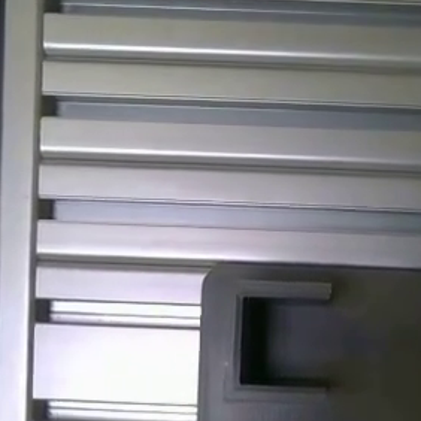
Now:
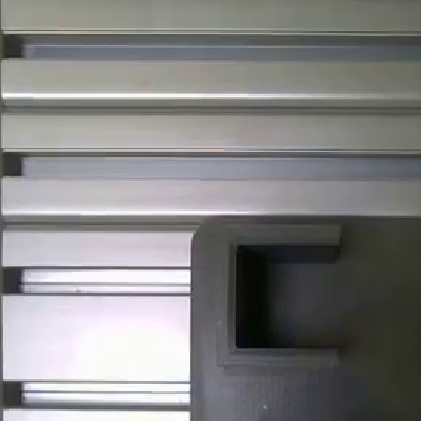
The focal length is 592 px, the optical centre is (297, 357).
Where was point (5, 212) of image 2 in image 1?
[39, 251]
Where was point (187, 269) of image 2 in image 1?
[198, 306]
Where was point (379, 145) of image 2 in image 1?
[370, 203]
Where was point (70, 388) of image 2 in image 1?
[92, 407]
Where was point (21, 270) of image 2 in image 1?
[51, 301]
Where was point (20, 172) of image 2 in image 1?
[52, 215]
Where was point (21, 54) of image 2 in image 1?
[57, 112]
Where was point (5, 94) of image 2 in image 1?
[43, 148]
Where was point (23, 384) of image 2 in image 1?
[49, 402]
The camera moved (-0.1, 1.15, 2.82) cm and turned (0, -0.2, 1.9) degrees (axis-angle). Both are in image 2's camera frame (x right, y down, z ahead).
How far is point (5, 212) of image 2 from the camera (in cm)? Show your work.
Same point in image 1: (39, 251)
Lens distortion: small
Without the rotation = (39, 251) rotated by (0, 0.2, -1.9) degrees = (38, 260)
Parallax in y = 260 - 212 = 48 px
Pixels from centre = 260 - 357 = -97 px
Depth = (focal length * move down - pixels from centre * move ahead) / parallax = (592 * 1.15 - (-97) * 2.82) / 48 = (680.8 - (-273.54)) / 48 = 954.34 / 48 = 19.9 cm
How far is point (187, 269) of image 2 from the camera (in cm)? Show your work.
Same point in image 1: (198, 306)
Lens distortion: small
Without the rotation = (198, 306) rotated by (0, 0.2, -1.9) degrees = (198, 309)
Parallax in y = 309 - 269 = 40 px
Pixels from centre = 309 - 357 = -48 px
Depth = (focal length * move down - pixels from centre * move ahead) / parallax = (592 * 1.15 - (-48) * 2.82) / 40 = (680.8 - (-135.36)) / 40 = 816.16 / 40 = 20.4 cm
